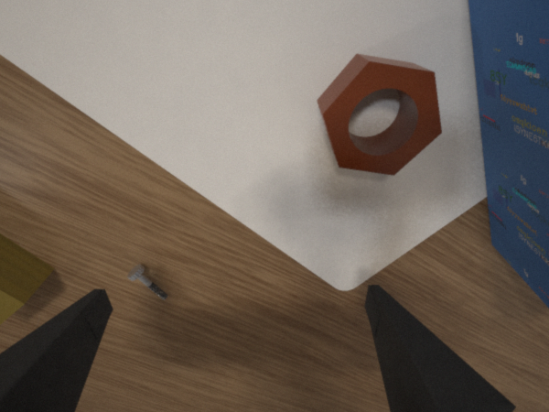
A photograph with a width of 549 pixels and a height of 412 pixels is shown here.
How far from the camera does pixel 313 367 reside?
0.757 ft

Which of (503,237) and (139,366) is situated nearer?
(503,237)

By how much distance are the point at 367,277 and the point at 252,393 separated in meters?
0.143

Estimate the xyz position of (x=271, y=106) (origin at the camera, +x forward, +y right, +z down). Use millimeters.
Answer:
(133, -1, -41)

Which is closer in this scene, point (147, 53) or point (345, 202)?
point (147, 53)

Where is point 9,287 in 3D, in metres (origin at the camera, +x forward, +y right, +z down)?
(0.159, -0.133, 0.041)

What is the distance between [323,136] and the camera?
139 mm

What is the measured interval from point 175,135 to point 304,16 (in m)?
0.070

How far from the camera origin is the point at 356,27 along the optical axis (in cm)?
11.7

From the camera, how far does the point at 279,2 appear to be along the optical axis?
0.113 metres

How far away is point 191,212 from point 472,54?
0.451 feet

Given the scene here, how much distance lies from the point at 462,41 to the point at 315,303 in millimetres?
149

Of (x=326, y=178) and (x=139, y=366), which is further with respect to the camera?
(x=139, y=366)

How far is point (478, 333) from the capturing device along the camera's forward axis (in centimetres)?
20.9

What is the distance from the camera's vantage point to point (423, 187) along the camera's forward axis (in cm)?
15.2

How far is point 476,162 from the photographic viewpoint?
14.5cm

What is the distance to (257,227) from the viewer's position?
0.165 m

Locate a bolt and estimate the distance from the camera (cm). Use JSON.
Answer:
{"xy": [146, 280], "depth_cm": 17.9}

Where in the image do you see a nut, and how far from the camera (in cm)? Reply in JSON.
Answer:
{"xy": [403, 129], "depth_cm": 12.5}
